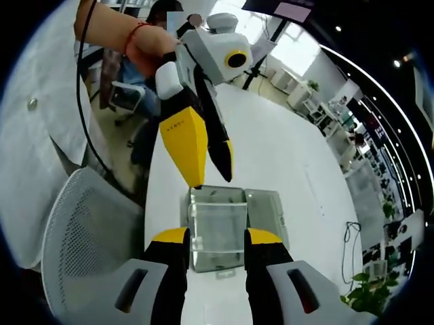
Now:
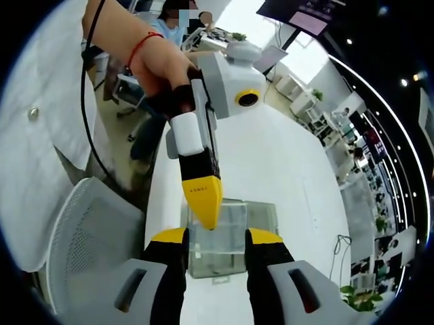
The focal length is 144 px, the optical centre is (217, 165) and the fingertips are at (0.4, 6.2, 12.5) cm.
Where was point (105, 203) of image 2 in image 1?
[100, 193]
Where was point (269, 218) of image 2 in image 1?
[273, 206]
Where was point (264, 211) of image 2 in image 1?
[267, 200]
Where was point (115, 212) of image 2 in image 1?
[111, 204]
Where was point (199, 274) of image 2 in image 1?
[202, 268]
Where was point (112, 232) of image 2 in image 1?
[108, 226]
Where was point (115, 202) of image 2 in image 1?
[111, 193]
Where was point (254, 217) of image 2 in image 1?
[257, 207]
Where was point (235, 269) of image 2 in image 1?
[240, 261]
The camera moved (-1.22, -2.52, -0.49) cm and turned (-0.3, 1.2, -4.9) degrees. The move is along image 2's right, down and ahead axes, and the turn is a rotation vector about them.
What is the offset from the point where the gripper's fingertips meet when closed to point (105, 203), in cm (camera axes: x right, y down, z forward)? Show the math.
Same point in image 1: (100, 193)
Lens distortion: too large to triangulate
Depth by eye ≈ 13.5 cm
Right of the camera ≈ -14.0 cm
Down from the camera ≈ 4.7 cm
From the fingertips = (right, down, depth) - fingertips = (-14.0, 4.7, 13.5) - (0.4, 6.2, 12.5) = (-14.4, -1.5, 1.0) cm
Is that point where the fingertips would close? no
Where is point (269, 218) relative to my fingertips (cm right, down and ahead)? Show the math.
Same point in image 1: (273, 206)
Lens distortion: small
With the camera's turn undone = (273, 206) rotated by (0.3, -1.2, 4.9) degrees = (266, 209)
Disparity in y = 209 - 218 = -9 px, too small to triangulate
Depth by eye ≈ 33.7 cm
Right of the camera ≈ 13.4 cm
Down from the camera ≈ 13.6 cm
From the fingertips = (right, down, depth) - fingertips = (13.4, 13.6, 33.7) - (0.4, 6.2, 12.5) = (13.0, 7.4, 21.2) cm
Is that point where the fingertips would close? no
